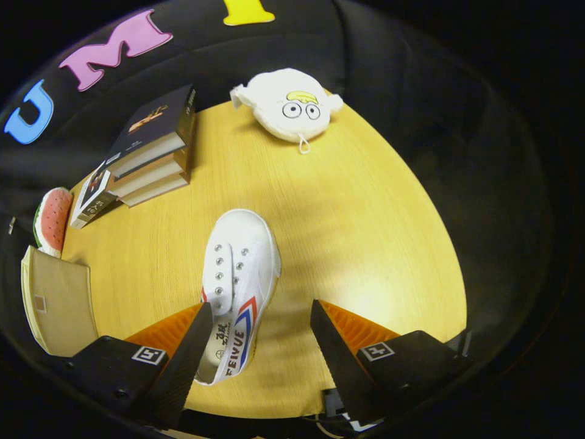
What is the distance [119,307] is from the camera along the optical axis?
23.1 centimetres

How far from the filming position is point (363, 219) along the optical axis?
0.26 meters

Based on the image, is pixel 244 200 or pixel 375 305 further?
pixel 244 200

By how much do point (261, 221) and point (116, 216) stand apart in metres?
0.38

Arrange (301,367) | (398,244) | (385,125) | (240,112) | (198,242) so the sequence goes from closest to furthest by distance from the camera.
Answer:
1. (301,367)
2. (398,244)
3. (198,242)
4. (240,112)
5. (385,125)

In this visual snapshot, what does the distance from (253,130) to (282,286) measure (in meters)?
0.36

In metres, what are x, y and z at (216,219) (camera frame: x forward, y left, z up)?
(0.290, 0.115, 0.001)

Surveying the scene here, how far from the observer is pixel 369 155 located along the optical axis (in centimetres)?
31.6

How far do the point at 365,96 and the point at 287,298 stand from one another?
2.827 ft

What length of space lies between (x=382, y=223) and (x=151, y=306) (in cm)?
37.8

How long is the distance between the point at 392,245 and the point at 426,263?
6.2cm

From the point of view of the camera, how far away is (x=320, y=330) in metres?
0.12

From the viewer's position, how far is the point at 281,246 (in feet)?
0.85

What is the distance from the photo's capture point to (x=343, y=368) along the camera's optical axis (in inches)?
2.79

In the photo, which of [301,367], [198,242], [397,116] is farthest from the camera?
[397,116]

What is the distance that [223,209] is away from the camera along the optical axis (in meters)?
0.30

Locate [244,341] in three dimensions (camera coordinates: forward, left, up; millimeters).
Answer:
(164, 45, -143)

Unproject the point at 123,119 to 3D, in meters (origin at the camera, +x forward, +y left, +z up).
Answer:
(0.421, 0.568, 0.423)

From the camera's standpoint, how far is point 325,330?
0.11 meters

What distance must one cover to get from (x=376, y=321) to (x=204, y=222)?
292 mm

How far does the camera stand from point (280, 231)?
0.27 m

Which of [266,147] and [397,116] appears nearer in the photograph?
[266,147]

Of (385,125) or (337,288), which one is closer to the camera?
(337,288)
